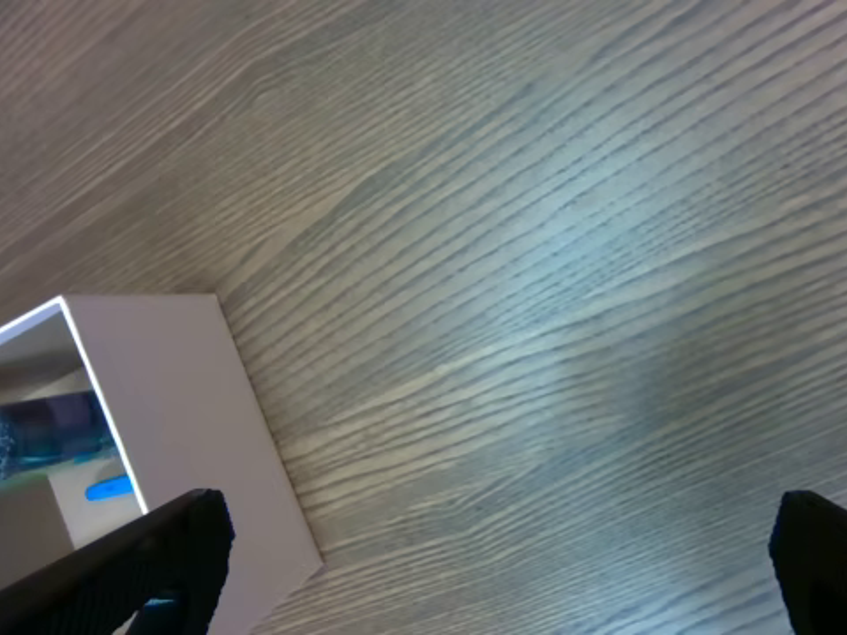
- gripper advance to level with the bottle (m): 0.162
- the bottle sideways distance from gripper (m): 0.251 to the left
